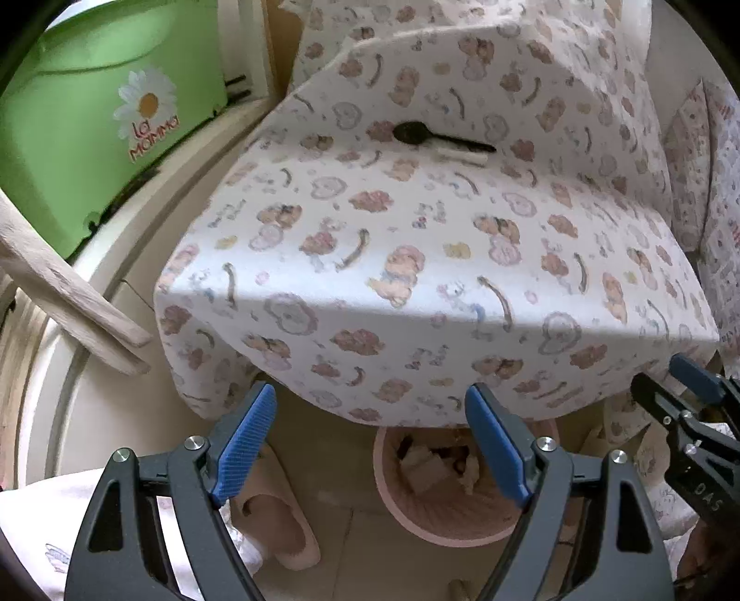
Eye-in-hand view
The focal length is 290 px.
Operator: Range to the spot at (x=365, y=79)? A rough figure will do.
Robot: 22 centimetres
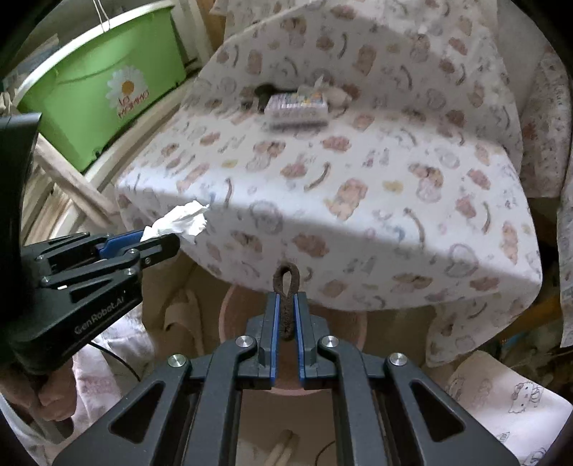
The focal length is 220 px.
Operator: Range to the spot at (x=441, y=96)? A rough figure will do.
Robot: 20 centimetres
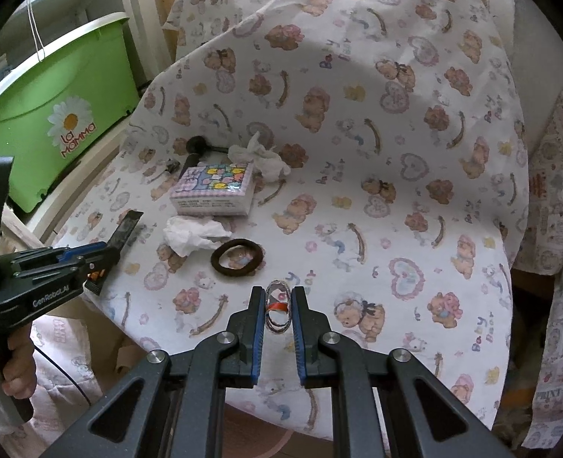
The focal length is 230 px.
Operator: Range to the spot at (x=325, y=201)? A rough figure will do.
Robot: 22 centimetres
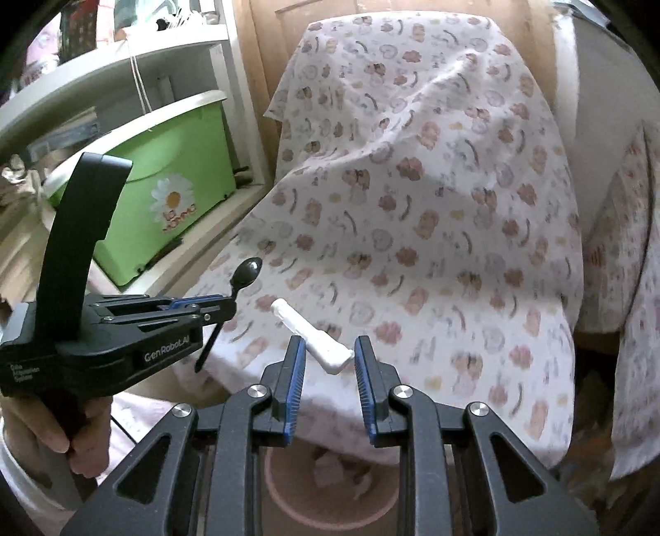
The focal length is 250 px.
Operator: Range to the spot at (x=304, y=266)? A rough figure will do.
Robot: 39 centimetres
